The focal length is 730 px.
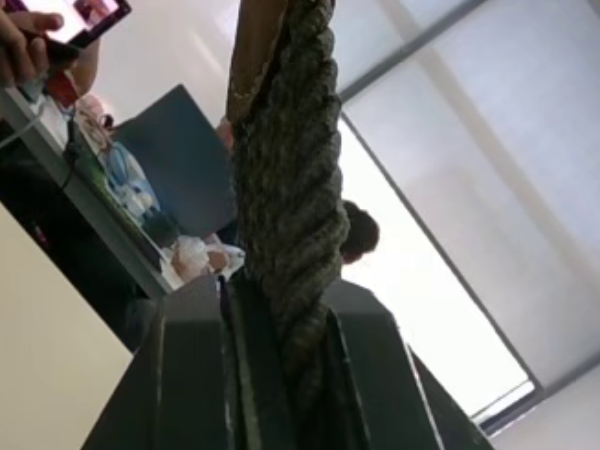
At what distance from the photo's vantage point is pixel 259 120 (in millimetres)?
89

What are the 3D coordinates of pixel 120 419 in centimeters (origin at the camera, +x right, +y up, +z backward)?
(-1.6, -1.8, -6.4)

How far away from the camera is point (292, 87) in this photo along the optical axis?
0.276 ft

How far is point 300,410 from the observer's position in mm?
68

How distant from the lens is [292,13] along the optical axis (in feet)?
0.281

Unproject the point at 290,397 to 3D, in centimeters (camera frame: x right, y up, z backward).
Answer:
(-0.1, -1.6, -6.9)

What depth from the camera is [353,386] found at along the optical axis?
0.211 feet

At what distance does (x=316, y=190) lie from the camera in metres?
0.078

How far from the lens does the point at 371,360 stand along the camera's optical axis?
0.221 feet

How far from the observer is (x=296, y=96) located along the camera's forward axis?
0.083m

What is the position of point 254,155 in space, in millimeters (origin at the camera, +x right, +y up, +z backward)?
(-6, 8, -89)

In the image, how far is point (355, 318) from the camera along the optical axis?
0.238 feet
